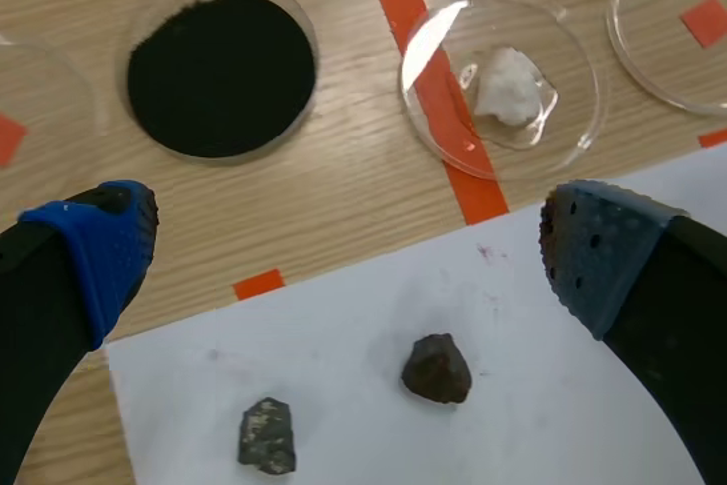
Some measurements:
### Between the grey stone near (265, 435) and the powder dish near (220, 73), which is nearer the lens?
grey stone

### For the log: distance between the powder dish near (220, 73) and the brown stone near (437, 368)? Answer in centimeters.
15.3

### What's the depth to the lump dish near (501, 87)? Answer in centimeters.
22.3

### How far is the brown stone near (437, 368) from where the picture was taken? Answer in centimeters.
19.3

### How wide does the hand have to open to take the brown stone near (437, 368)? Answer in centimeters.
2.5

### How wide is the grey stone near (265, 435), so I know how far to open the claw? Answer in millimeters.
20

